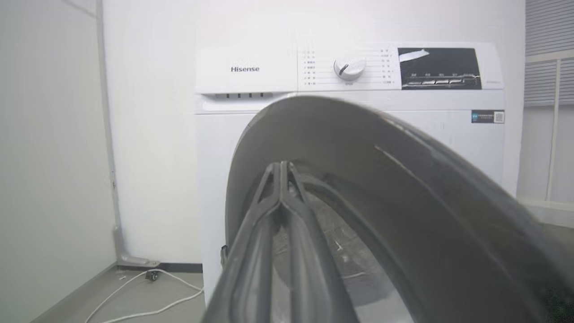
[INFO] range to pixel (184, 153): 1.021 m
[INFO] distance from camera to the wall at (54, 134): 0.751 m
[INFO] pixel (346, 82) vs pixel (495, 24) nearer camera: pixel (346, 82)
[INFO] depth to pixel (186, 165): 1.030 m
[INFO] pixel (191, 76) camera range: 0.961 m
[INFO] measured depth of pixel (95, 175): 0.949 m
[INFO] pixel (103, 265) z-depth: 1.009 m
